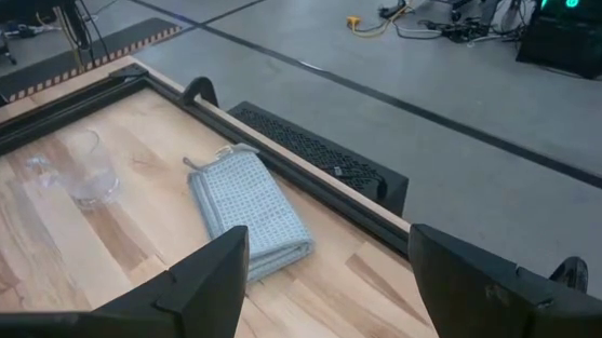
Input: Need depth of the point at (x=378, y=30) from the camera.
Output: 2.85 meters
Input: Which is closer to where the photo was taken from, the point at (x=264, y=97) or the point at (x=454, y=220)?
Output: the point at (x=454, y=220)
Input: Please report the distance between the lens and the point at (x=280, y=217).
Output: 0.41 meters
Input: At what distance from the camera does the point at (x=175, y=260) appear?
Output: 0.40 meters
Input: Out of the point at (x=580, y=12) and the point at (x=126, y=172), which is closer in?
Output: the point at (x=126, y=172)
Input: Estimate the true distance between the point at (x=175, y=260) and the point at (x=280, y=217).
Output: 0.13 meters
